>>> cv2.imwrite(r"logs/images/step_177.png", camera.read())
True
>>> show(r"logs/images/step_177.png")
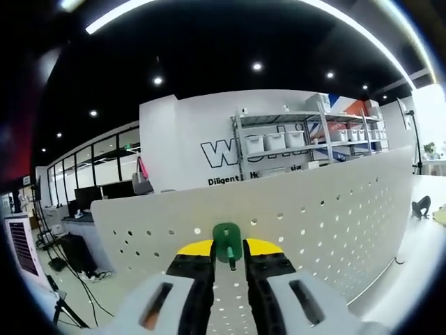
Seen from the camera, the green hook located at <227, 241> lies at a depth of 12cm.
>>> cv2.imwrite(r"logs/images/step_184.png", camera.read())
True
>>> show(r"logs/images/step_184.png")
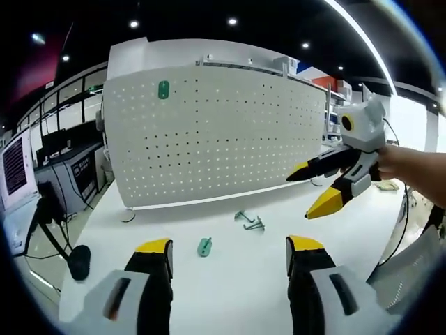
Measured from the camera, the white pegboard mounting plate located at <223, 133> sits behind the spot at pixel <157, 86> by 10cm.
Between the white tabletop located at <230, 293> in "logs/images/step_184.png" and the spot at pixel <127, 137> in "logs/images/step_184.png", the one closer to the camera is the white tabletop located at <230, 293> in "logs/images/step_184.png".
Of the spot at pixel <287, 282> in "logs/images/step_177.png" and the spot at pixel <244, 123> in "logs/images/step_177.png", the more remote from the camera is the spot at pixel <244, 123> in "logs/images/step_177.png".
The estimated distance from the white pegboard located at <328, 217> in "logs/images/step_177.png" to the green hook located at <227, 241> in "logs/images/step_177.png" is 11cm.
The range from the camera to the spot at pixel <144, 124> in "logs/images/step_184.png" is 30cm.
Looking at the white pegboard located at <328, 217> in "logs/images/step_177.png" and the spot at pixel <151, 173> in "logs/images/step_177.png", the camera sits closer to the white pegboard located at <328, 217> in "logs/images/step_177.png".
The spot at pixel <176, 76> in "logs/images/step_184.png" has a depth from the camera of 28cm.
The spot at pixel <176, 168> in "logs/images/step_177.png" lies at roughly 230cm from the camera.
